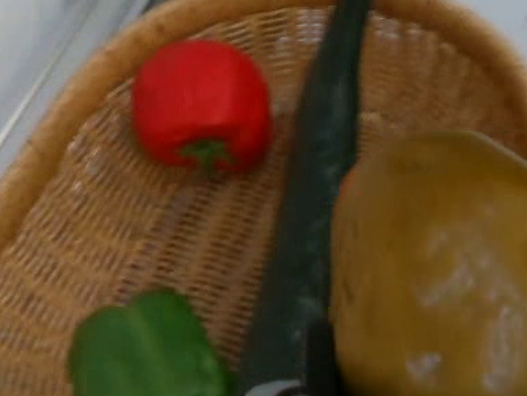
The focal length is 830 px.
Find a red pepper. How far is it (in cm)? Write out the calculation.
Position in the image: (203, 105)
Edges: (132, 106), (271, 106)
Size in pixels = 271 − 132 = 139 px
Real size ≈ 7.6 cm
Distance = focal length × real size / size in pixels = 830 × 7.6 / 139 = 45.4 cm
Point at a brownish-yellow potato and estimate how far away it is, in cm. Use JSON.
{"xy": [464, 308], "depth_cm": 14.5}
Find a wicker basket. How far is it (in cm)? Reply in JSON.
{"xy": [6, 259], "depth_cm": 42.3}
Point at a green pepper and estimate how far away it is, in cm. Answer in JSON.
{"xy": [143, 373], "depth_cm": 35.9}
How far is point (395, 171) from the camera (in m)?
0.163
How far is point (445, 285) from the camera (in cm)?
14.6
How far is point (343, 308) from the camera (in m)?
0.160
